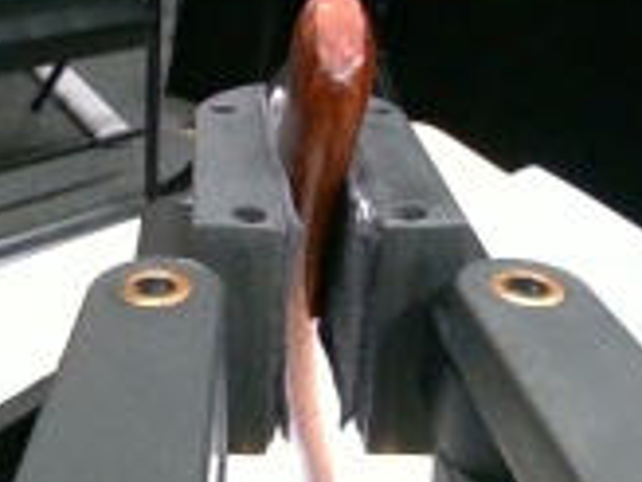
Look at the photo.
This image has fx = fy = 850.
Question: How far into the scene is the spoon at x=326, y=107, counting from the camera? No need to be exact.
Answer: 87 millimeters.

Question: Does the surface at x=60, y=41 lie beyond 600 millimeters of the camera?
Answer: Yes.

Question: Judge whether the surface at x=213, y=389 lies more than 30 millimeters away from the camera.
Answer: Yes.

